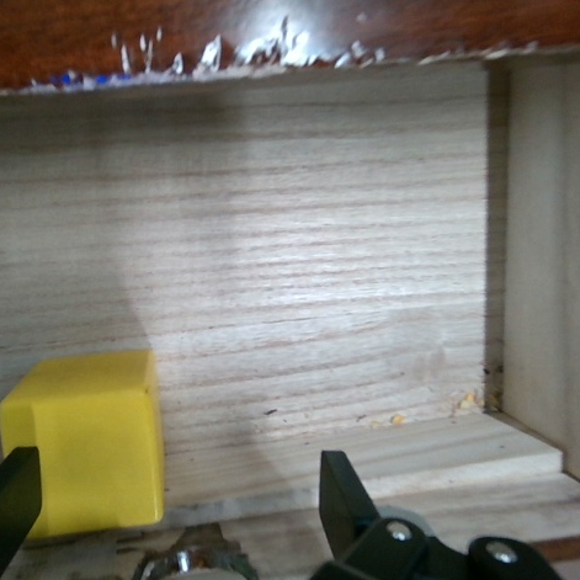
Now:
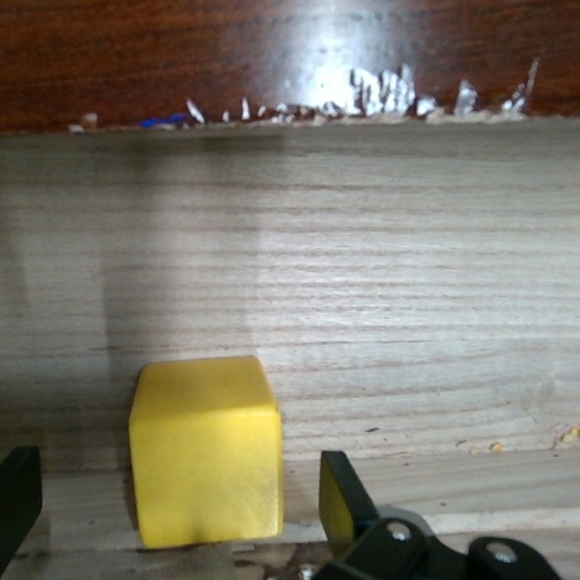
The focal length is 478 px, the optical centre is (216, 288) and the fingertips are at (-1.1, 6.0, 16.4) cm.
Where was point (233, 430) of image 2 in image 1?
[102, 413]
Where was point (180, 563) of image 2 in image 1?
[61, 555]
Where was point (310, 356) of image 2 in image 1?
[198, 342]
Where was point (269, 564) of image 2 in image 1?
[153, 549]
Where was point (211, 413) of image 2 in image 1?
[79, 398]
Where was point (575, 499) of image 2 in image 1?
[461, 458]
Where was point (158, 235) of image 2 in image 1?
[32, 232]
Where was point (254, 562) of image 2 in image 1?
[137, 548]
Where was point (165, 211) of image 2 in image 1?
[37, 208]
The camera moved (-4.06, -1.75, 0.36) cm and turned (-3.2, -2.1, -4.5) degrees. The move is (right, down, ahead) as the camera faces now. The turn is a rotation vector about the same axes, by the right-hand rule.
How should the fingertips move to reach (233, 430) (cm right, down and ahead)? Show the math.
In image 1: (102, 413)
Lens distortion: small
Corrected for the turn = (102, 413) rotated by (3.2, 2.1, 4.5) degrees = (113, 376)
Shift in x = 113 − 233 = -120 px
Pixels from centre = 113 − 216 = -103 px
Depth = (focal length × move right − pixels from centre × move ahead) ÷ shift = (478 × (-4.06) − (-103) × 0.36) ÷ (-120) = (-1940.68 − (-37.08)) ÷ (-120) = -1903.6 ÷ (-120) = 15.9 cm
Right of the camera = (x − centre x) × depth ÷ focal length = (233 − 216) × 15.9 ÷ 478 = 0.6 cm
Down from the camera = (y − centre y) × depth ÷ focal length = (430 − 288) × 15.9 ÷ 478 = 4.7 cm
From the fingertips = (right, down, depth) − fingertips = (0.6, 4.7, 15.9) − (-1.1, 6.0, 16.4) = (1.7, -1.3, -0.5) cm
Would closing now pinch that exact spot? maybe
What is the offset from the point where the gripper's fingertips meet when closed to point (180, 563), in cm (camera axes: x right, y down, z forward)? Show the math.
In image 1: (61, 555)
Lens distortion: small
Corrected for the turn = (61, 555) rotated by (3.2, 2.1, 4.5) degrees = (66, 507)
Shift in x = 66 − 180 = -114 px
Pixels from centre = 66 − 216 = -150 px
Depth = (focal length × move right − pixels from centre × move ahead) ÷ shift = (478 × (-4.06) − (-150) × 0.36) ÷ (-114) = (-1940.68 − (-54)) ÷ (-114) = -1886.68 ÷ (-114) = 16.5 cm
Right of the camera = (x − centre x) × depth ÷ focal length = (180 − 216) × 16.5 ÷ 478 = -1.2 cm
Down from the camera = (y − centre y) × depth ÷ focal length = (563 − 288) × 16.5 ÷ 478 = 9.5 cm
From the fingertips = (right, down, depth) − fingertips = (-1.2, 9.5, 16.5) − (-1.1, 6.0, 16.4) = (-0.1, 3.5, 0.1) cm
Would closing now pinch that exact spot? no
